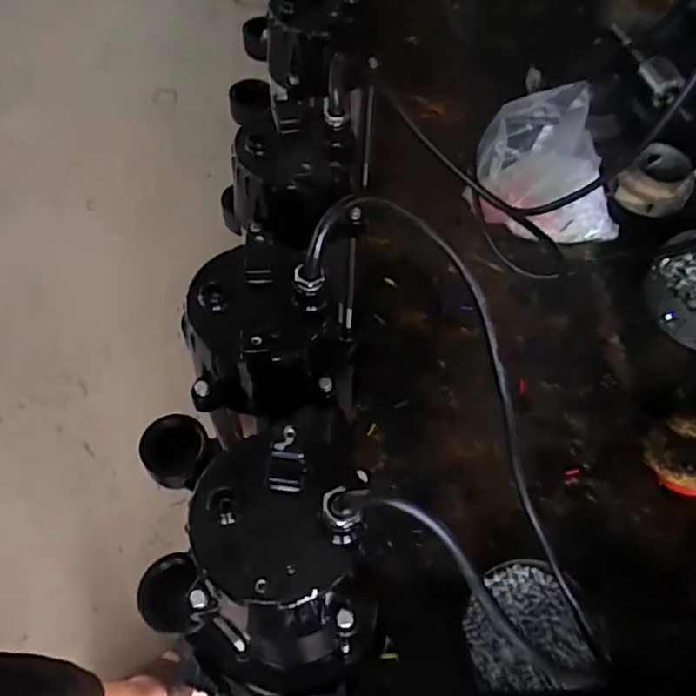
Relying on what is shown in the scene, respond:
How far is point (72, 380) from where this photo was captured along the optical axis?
5.108 feet

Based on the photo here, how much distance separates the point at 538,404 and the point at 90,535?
3.621ft

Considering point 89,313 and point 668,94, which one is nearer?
point 668,94

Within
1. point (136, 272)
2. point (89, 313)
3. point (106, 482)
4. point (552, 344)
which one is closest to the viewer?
point (552, 344)

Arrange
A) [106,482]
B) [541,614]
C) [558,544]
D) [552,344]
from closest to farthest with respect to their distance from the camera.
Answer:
[541,614] < [558,544] < [552,344] < [106,482]

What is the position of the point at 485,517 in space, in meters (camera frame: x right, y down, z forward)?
(0.117, 0.145, 0.538)

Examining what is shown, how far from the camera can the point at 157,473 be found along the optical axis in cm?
50.8

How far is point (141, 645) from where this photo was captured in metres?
1.169

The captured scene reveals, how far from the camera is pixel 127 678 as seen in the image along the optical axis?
109.4 cm

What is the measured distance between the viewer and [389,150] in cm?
68.9

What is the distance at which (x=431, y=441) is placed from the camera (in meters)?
0.576

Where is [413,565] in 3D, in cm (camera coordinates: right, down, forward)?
(5.6, 18.5, 53.2)

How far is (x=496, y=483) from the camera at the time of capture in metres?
0.560

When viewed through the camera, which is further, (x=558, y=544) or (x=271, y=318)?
(x=558, y=544)

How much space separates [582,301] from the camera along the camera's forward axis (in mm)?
661

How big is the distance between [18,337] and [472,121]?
153.0 centimetres

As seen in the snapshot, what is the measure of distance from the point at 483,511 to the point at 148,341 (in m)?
1.183

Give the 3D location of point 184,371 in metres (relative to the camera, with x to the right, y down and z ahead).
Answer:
(-0.389, 0.055, 1.490)

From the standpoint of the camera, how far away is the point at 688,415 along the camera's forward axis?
0.578 m

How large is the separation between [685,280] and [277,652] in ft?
1.827

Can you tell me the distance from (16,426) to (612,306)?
1278mm

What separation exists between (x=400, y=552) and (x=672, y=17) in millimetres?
799
